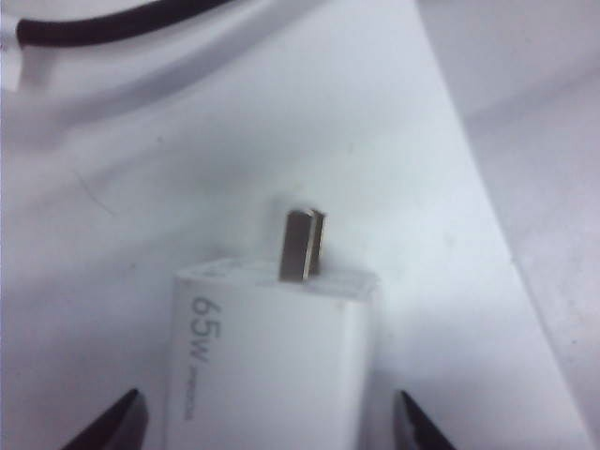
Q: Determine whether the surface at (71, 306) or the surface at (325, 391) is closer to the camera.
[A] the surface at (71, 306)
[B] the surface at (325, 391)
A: [B] the surface at (325, 391)
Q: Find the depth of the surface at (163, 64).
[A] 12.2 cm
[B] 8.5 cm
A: [A] 12.2 cm
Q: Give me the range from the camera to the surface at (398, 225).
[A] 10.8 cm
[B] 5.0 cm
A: [A] 10.8 cm
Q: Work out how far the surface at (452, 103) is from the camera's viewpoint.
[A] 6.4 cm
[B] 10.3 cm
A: [B] 10.3 cm
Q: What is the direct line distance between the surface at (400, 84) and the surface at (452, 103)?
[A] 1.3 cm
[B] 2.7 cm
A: [A] 1.3 cm
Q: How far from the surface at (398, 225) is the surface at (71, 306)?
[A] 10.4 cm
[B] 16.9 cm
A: [A] 10.4 cm
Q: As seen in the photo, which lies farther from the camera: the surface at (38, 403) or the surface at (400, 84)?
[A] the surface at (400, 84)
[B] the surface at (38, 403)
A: [B] the surface at (38, 403)
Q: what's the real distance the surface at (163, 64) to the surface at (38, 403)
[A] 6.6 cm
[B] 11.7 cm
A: [B] 11.7 cm
